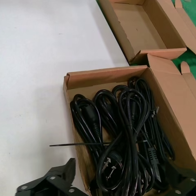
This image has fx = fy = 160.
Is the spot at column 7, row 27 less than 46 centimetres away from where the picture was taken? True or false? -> true
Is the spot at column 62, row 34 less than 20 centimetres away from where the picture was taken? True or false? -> false
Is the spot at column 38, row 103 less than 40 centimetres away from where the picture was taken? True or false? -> true
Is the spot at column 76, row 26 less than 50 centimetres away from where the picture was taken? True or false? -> true
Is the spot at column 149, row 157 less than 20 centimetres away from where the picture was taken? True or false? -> false
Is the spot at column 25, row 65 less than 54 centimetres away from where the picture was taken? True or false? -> true
